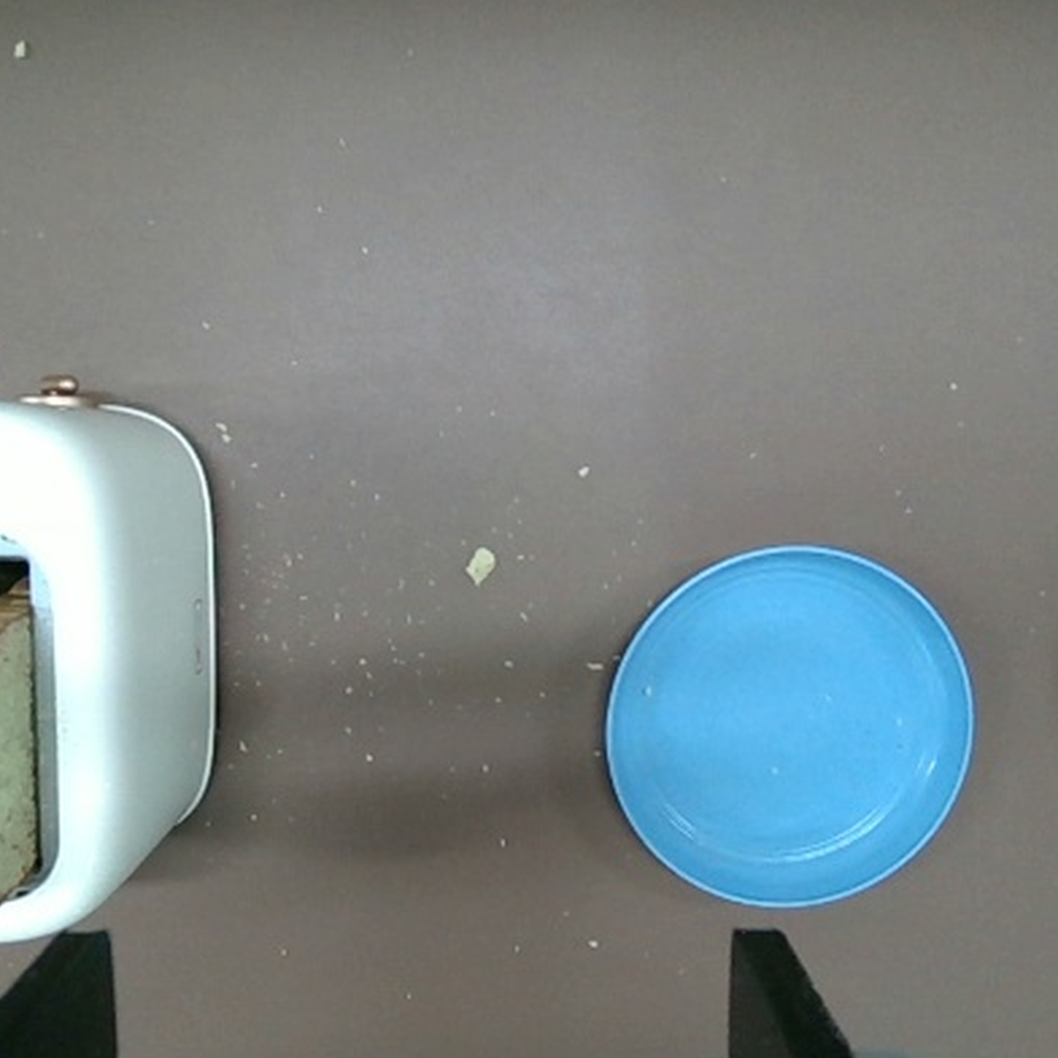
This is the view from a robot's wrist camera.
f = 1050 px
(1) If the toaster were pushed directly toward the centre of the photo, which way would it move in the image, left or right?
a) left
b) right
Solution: b
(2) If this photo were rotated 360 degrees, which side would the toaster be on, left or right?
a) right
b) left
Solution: b
